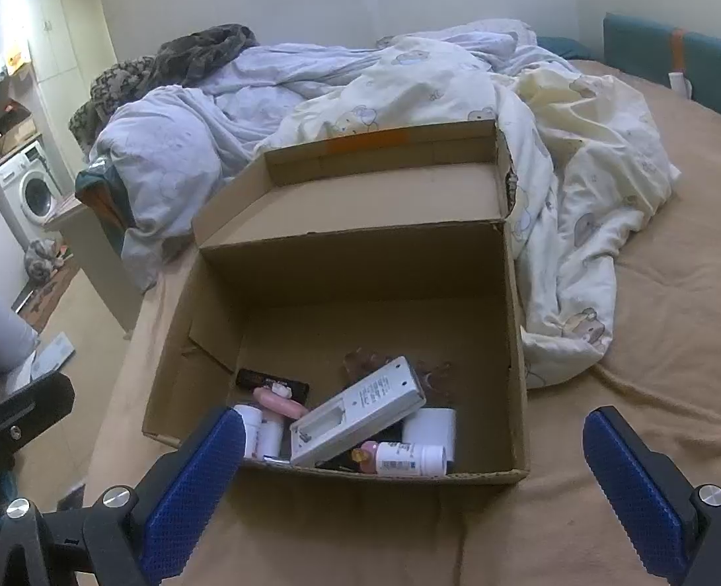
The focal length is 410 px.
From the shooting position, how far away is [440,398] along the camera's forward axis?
326 mm

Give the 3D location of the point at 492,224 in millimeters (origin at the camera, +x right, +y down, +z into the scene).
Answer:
(96, -51, 284)

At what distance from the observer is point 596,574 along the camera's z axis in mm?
189

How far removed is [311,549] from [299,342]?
200mm

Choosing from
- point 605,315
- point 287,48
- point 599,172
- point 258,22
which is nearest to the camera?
point 605,315

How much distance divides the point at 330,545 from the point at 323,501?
0.127ft

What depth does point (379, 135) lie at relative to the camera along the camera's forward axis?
1.463ft

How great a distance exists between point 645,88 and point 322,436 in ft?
4.27

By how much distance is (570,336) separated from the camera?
32.7cm

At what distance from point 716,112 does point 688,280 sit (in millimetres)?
864

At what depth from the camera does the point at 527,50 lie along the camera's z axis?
87.8 centimetres

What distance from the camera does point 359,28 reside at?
143.8 centimetres

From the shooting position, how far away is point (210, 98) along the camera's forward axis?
89.1 centimetres

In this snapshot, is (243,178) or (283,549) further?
(243,178)

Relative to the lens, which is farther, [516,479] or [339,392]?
[339,392]

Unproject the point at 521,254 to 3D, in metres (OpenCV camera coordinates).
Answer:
(0.158, -0.039, 0.378)

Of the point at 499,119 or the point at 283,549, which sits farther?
the point at 499,119

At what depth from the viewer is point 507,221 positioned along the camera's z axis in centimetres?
28.3

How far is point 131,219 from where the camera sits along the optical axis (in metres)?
0.59

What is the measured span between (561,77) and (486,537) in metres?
0.57

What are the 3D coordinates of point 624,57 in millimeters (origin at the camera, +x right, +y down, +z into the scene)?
(914, -865, 1053)

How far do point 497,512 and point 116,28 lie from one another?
212.8cm

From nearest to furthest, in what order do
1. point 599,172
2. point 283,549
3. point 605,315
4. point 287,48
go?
point 283,549
point 605,315
point 599,172
point 287,48
